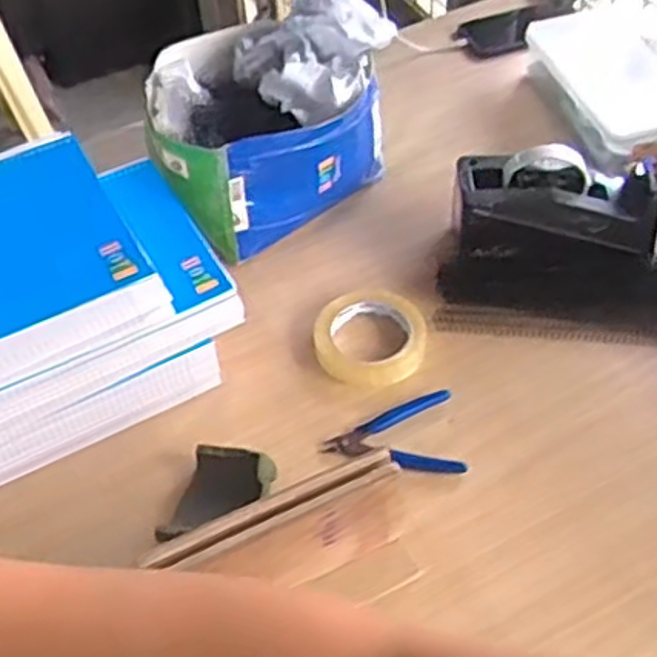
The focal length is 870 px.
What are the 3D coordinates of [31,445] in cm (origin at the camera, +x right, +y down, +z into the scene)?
(-26.1, 10.4, 77.1)

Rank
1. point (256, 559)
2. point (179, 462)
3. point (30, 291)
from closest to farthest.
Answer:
1. point (256, 559)
2. point (30, 291)
3. point (179, 462)

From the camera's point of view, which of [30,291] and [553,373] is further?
[553,373]

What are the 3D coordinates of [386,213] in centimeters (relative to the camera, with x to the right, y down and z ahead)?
(7.0, -13.6, 104.3)

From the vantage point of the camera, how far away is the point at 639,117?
1.007 metres

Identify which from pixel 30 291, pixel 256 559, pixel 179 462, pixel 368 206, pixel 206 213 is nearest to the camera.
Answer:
pixel 256 559

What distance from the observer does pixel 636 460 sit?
808 mm

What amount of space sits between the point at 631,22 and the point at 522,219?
438 millimetres

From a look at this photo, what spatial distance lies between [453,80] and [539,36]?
15.0cm

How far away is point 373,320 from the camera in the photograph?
0.879 m

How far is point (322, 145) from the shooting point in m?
0.893

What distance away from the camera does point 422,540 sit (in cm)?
71.2

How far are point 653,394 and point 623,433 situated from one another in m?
0.048

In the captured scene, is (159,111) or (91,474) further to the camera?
(159,111)

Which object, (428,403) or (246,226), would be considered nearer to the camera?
(428,403)

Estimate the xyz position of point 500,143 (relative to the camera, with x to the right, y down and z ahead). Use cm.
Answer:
(21.3, -22.7, 108.5)

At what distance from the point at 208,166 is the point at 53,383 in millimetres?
261

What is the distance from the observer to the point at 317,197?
933mm

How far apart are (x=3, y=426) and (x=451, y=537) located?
15.43 inches

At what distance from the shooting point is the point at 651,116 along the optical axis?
101.3 cm

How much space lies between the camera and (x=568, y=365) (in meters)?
0.843

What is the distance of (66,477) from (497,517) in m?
0.392

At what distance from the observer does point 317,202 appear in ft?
3.086
